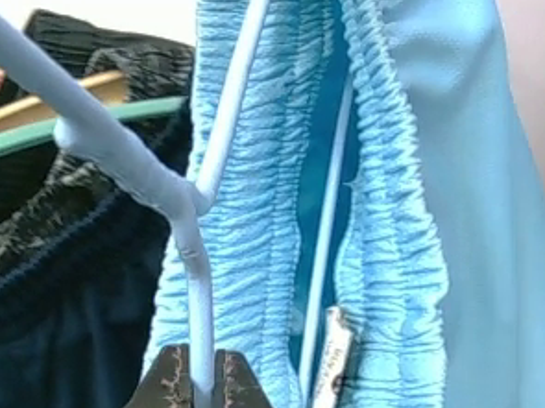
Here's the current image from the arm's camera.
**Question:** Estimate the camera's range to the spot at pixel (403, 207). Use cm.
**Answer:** 19.0 cm

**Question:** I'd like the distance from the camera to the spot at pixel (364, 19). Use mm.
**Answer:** 192 mm

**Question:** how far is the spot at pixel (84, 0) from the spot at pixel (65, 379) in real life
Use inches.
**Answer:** 18.5 in

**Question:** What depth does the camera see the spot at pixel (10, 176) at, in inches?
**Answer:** 13.5 in

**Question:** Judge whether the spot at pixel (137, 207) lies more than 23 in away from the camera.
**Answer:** no

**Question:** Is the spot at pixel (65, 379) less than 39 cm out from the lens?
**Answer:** yes

